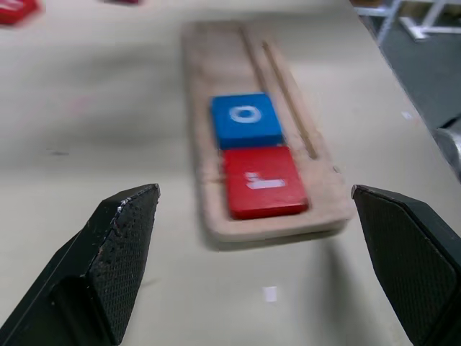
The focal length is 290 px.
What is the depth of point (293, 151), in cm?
14.0
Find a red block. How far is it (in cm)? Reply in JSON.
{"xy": [264, 187], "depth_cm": 12.0}
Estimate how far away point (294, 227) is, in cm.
11.4
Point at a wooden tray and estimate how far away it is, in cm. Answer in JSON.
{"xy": [231, 57], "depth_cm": 19.5}
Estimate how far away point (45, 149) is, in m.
0.14
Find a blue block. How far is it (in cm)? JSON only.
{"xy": [245, 120], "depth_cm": 14.3}
